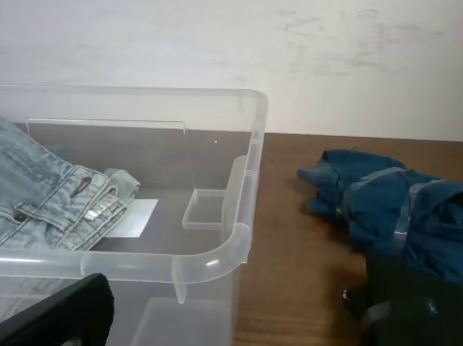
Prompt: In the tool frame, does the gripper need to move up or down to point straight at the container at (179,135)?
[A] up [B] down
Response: [B]

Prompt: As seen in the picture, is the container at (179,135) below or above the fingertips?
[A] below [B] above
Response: [B]

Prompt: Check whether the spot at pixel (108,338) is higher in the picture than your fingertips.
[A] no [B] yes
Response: [A]

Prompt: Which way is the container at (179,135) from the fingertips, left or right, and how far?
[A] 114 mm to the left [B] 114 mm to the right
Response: [A]

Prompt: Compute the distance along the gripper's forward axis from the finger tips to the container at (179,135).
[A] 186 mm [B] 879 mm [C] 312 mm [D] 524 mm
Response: [C]

